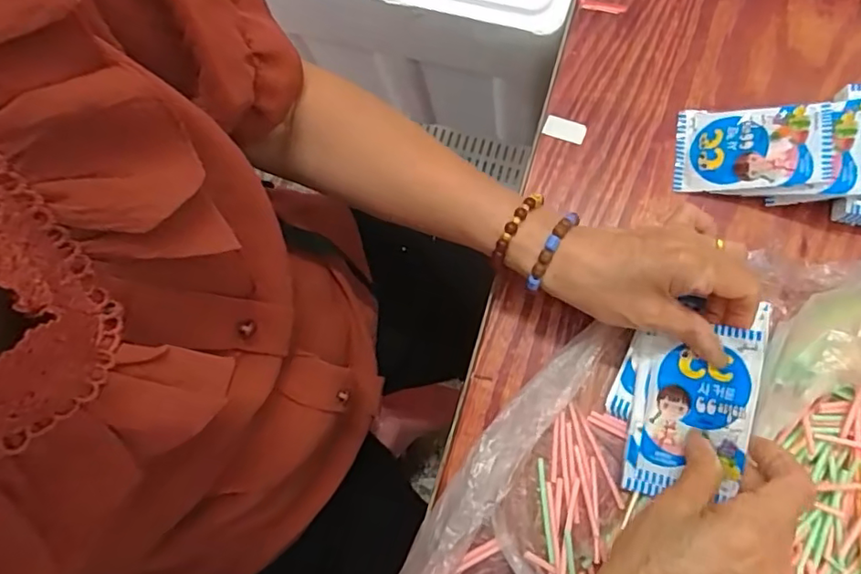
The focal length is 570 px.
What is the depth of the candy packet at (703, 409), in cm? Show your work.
Endpoints: (721, 327), (721, 502)
True span ≈ 10.8 cm
Span in pixels = 502 - 327 = 175 px
Depth = focal length · true span / span in pixels = 570 · 10.8 / 175 = 35.2 cm
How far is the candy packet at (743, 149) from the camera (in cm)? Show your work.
Endpoints: (674, 157), (832, 146)
True span ≈ 11.5 cm
Span in pixels = √((832 - 674)² + (157 - 146)²) = 158 px
Depth = focal length · true span / span in pixels = 570 · 11.5 / 158 = 41.5 cm
